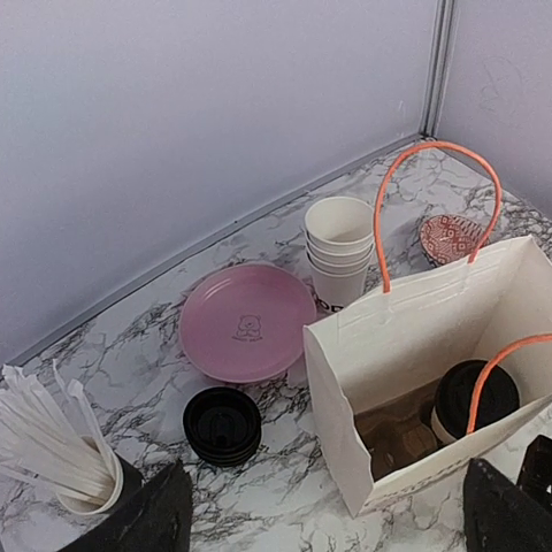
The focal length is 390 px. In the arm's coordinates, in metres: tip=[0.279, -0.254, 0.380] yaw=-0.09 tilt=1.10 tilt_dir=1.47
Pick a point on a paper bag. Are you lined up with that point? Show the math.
Paper bag: at (408, 334)
Spot straight below the gripper: (326, 530)
Gap right in the picture ≈ 0.073 m
Gap up in the picture ≈ 0.150 m
Picture right, in the arm's axes = (cos(yaw), sin(yaw)) = (cos(-0.09), sin(-0.09)) = (0.996, -0.090)
Picture up, in the arm's axes = (-sin(yaw), cos(yaw)) = (0.090, 0.996)
Move = gap right · picture right + gap up · picture up = 0.073 · (0.996, -0.090) + 0.150 · (0.090, 0.996) = (0.086, 0.143) m
Target = tip + move = (0.279, -0.254) + (0.086, 0.143) = (0.365, -0.111) m
Length of the move = √(0.086² + 0.143²) = 0.167 m
Lined up (within 0.02 m)? 0.167 ≥ 0.02, so no
